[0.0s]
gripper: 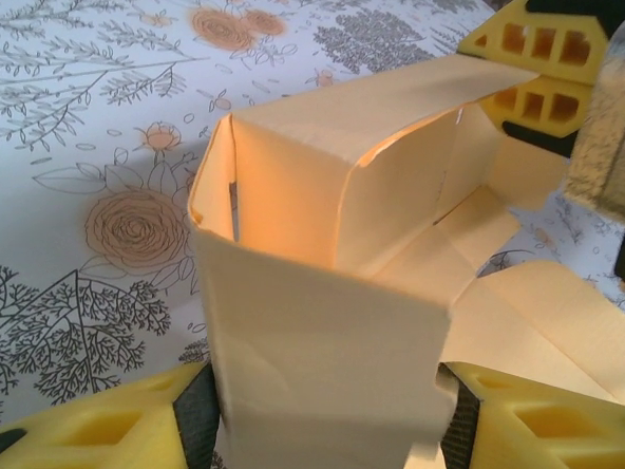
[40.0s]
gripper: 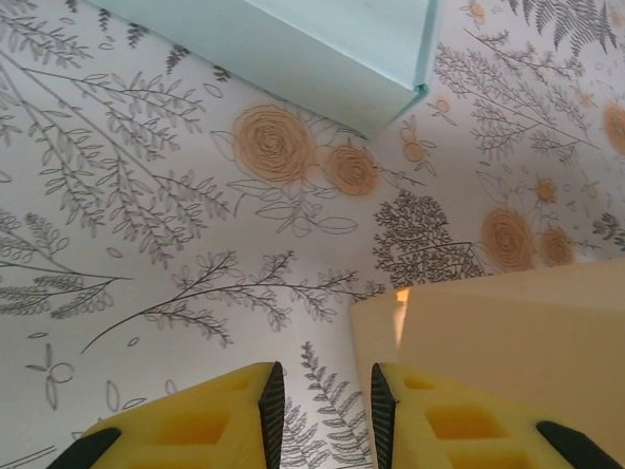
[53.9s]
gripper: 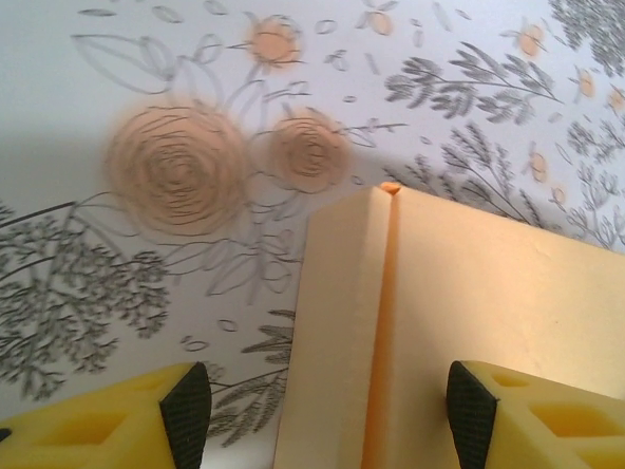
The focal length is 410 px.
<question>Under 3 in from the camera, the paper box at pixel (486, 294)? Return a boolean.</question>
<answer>False</answer>
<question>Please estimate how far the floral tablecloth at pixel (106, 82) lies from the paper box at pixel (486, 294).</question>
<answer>4.6 in</answer>
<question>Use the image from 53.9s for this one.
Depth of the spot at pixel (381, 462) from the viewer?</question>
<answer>3.4 in</answer>
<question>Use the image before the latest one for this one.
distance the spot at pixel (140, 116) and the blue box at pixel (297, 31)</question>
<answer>2.9 in</answer>
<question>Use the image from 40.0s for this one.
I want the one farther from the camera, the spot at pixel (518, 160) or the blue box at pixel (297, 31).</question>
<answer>The spot at pixel (518, 160)</answer>
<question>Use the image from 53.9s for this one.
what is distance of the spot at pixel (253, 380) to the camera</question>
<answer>4.8 in</answer>
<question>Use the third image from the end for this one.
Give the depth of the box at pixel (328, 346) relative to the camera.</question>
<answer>2.8 in</answer>
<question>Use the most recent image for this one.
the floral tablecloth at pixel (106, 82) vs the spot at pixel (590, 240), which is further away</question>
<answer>The spot at pixel (590, 240)</answer>
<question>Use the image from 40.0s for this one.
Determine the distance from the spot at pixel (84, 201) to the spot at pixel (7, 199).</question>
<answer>0.9 in</answer>
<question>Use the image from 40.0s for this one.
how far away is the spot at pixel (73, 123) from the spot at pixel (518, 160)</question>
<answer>9.7 in</answer>
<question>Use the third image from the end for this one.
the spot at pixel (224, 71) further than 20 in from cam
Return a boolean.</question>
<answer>False</answer>
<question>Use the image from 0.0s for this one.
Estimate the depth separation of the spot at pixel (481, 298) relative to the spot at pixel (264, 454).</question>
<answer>5.3 in</answer>
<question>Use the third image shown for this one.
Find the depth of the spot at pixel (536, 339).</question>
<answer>4.3 in</answer>
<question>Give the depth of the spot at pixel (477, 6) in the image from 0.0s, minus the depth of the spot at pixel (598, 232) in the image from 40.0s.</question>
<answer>11.2 in</answer>
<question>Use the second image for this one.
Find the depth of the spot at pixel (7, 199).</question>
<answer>5.8 in</answer>
